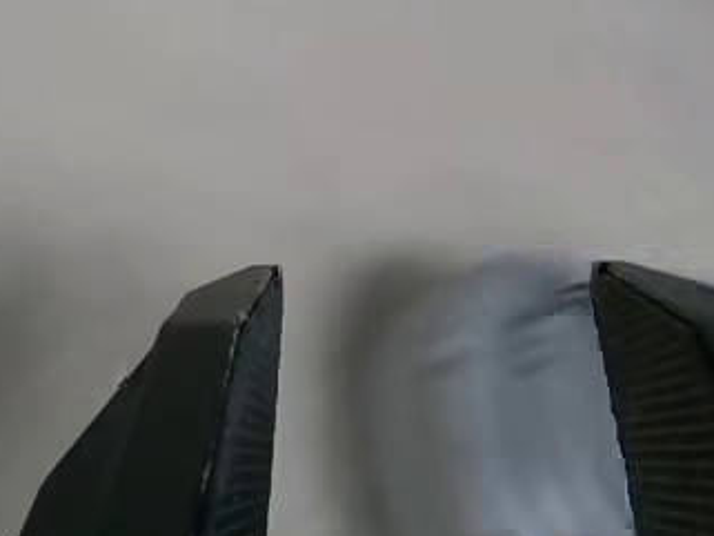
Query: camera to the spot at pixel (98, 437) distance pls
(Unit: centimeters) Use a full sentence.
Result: The camera is separated from the spot at pixel (98, 437) by 6.9 cm.
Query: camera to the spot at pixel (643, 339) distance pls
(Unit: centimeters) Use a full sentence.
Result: The camera is separated from the spot at pixel (643, 339) by 9.0 cm.
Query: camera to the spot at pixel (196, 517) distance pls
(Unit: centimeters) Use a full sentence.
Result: The camera is separated from the spot at pixel (196, 517) by 6.2 cm.
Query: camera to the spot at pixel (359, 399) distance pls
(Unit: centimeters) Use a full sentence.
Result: The camera is separated from the spot at pixel (359, 399) by 19.2 cm.
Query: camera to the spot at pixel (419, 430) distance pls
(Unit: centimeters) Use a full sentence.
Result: The camera is separated from the spot at pixel (419, 430) by 18.1 cm.
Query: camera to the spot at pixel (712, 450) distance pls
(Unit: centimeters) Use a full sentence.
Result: The camera is separated from the spot at pixel (712, 450) by 7.2 cm.
